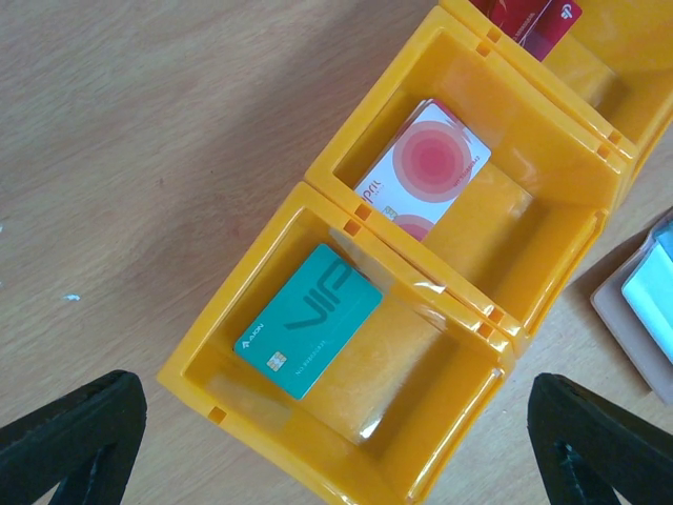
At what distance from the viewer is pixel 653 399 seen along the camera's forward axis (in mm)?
315

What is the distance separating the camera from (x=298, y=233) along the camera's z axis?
0.850 feet

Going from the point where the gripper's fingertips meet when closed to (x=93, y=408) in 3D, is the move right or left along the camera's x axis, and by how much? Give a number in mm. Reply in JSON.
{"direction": "left", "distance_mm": 45}

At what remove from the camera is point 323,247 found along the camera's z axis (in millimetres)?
262

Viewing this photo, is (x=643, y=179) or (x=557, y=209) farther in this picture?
(x=643, y=179)

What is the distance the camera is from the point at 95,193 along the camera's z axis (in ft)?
0.86

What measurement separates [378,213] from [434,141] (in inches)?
3.61

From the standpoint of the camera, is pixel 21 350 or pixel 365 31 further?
pixel 365 31

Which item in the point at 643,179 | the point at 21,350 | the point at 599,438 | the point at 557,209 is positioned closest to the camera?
the point at 599,438

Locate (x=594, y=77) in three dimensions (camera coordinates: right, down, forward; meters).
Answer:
(0.200, -0.132, 0.312)

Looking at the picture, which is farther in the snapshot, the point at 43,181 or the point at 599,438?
the point at 43,181

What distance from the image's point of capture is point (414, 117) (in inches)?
10.69

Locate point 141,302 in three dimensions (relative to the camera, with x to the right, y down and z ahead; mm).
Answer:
(-124, 34, 265)

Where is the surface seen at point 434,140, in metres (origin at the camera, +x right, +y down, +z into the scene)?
(0.067, -0.071, 0.269)

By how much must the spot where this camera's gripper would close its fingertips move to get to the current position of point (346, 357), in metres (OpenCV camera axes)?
(0.008, 0.039, 0.184)

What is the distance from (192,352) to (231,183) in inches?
4.88

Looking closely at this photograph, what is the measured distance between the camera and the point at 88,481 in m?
0.08

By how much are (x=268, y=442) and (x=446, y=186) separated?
18.5cm

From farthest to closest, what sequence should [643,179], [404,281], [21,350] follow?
[643,179]
[21,350]
[404,281]

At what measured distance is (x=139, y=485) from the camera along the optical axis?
262 mm

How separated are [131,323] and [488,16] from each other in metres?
0.31

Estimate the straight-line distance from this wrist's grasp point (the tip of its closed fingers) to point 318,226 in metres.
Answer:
0.14

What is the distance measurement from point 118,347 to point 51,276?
0.06 m

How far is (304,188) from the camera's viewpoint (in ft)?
0.67

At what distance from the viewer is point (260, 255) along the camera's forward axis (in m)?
0.20

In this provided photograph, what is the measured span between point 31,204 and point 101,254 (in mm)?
53

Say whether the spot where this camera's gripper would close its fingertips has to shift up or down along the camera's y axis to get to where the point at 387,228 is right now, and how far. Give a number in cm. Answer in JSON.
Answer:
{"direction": "up", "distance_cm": 4.4}
